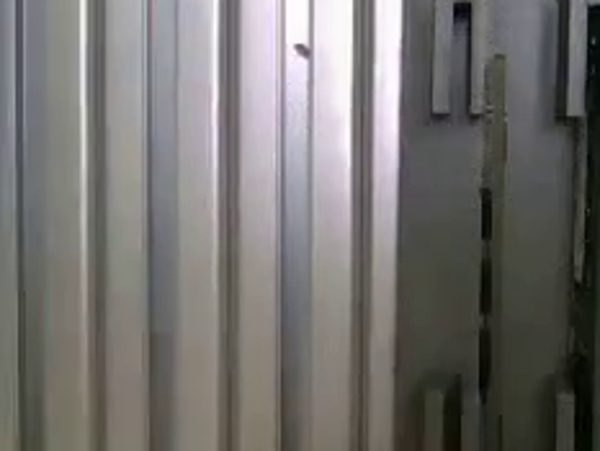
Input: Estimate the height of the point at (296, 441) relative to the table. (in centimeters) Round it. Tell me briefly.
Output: It's 0 centimeters up.
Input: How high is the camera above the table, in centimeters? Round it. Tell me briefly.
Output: The camera is at 30 centimeters.
